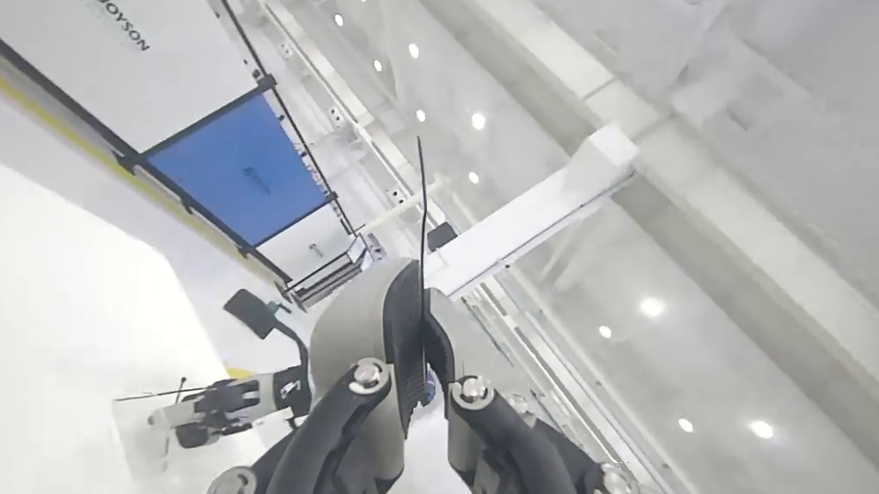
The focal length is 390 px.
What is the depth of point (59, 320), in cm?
40.0
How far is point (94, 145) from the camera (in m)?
2.133
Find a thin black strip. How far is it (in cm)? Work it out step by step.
Position in the image: (265, 82)
Edges: (138, 157), (274, 78)
Size in pixels = √((274 − 138)² + (157 − 78)²) = 157 px
Physical size ≈ 98.1 cm
Depth = focal length × physical size / size in pixels = 390 × 98.1 / 157 = 243.7 cm
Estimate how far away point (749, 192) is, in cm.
232.7
